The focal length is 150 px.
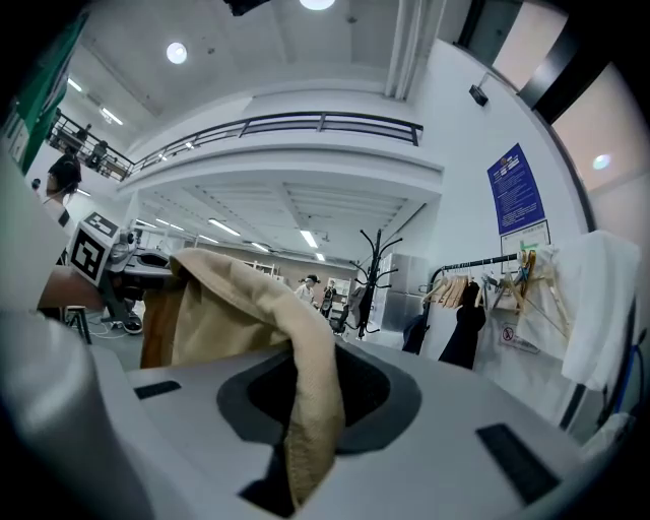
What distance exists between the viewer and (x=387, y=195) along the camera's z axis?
1913 mm

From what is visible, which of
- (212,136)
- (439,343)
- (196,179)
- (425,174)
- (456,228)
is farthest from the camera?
(212,136)

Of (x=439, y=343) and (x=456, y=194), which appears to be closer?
(x=439, y=343)

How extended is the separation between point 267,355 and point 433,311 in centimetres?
119.3

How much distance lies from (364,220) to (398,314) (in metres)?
2.10

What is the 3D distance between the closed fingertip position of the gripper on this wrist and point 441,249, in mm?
1515

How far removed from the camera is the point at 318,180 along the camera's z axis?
1.53 m

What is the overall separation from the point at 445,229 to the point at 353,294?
3.317 ft

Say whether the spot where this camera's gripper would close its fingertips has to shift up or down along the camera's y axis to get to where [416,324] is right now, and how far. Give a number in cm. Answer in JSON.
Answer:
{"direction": "down", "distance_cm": 36.6}

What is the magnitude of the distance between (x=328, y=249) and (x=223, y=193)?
119.73 inches

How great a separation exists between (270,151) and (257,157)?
16.9 centimetres

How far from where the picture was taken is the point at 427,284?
118.3cm

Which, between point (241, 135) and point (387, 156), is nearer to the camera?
point (387, 156)

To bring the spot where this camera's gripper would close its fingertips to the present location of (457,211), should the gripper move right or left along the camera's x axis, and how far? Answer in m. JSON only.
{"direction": "right", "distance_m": 1.077}

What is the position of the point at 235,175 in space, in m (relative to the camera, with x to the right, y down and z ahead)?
(-1.111, -1.085, 1.585)

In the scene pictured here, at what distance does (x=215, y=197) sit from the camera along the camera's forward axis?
9.169 feet

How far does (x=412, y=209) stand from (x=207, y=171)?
2751 millimetres

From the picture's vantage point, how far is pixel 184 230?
4.42m

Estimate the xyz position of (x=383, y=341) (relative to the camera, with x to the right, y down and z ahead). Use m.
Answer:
(0.468, 0.634, 1.114)

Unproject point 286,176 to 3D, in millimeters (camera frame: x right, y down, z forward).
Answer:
(-420, -955, 1532)

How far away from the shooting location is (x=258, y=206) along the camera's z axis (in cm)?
301.0

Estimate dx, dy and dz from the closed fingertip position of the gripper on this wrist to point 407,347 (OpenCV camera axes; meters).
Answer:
(0.561, 0.517, 0.775)

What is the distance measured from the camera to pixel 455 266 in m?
0.73

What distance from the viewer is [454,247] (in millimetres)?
999

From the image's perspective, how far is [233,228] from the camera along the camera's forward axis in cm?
401.3

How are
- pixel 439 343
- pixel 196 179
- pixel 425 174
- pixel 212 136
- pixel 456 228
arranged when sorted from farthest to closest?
pixel 212 136
pixel 196 179
pixel 425 174
pixel 456 228
pixel 439 343

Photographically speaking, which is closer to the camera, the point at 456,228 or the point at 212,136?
the point at 456,228
